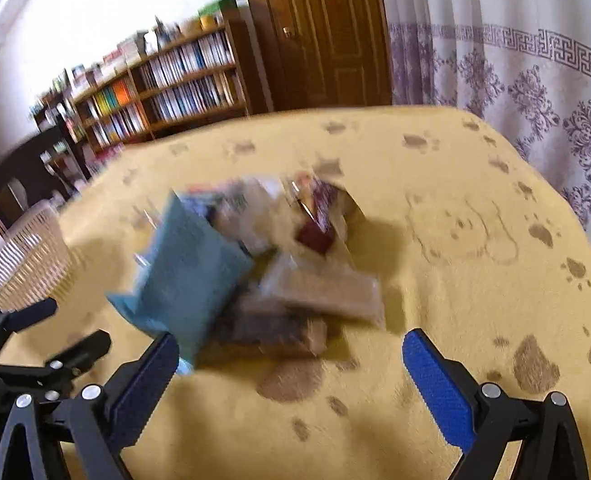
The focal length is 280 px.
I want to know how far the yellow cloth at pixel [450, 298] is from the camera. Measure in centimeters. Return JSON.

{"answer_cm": 17.0}

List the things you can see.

Wrapped items, folded blue piece, paw-print cloth, gripper fingers, woven basket, bookshelf, door, curtain.

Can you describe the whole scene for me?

A small pile of wrapped items and a folded blue piece sits on a yellow surface printed with brown paw marks and a cartoon animal. Black gripper parts with blue pads reach in from the bottom corners. Behind are a bookshelf full of books, a brown wooden door and a patterned curtain.

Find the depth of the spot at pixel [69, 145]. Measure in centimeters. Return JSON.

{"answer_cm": 69.1}

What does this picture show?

It shows a robot gripper in front of a heap of small wrapped items on a yellow paw-print tablecloth in a room.

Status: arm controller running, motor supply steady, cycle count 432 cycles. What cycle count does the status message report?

The status message reports 432 cycles.

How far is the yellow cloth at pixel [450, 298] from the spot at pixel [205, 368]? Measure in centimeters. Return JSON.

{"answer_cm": 17.5}

